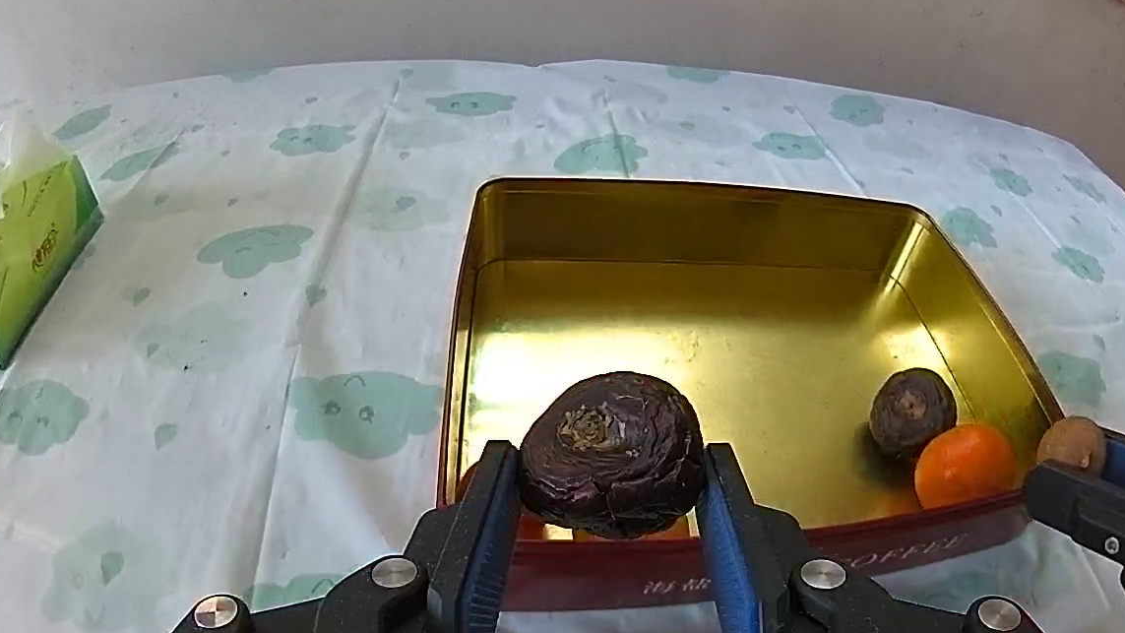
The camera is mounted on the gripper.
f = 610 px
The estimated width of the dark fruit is 34 mm.
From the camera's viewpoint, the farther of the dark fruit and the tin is the tin.
